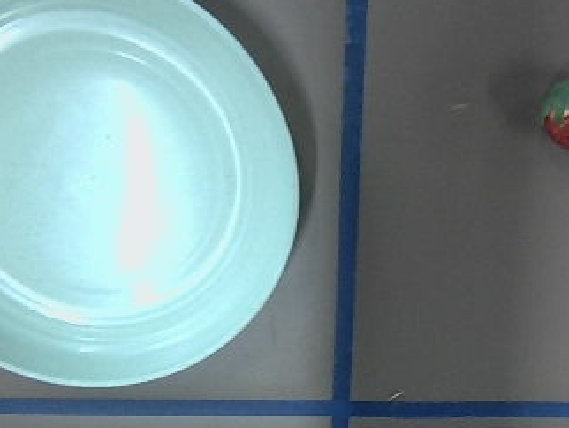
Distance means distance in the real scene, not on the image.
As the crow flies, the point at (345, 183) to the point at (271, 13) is 85 mm.
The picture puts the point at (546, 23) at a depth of 376 mm.
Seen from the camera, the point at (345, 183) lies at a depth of 404 mm.
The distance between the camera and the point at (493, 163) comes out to 397 mm.
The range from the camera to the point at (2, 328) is 418 mm.
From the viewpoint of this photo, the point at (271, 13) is 383 mm away.
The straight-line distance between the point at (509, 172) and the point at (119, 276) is 198 mm.
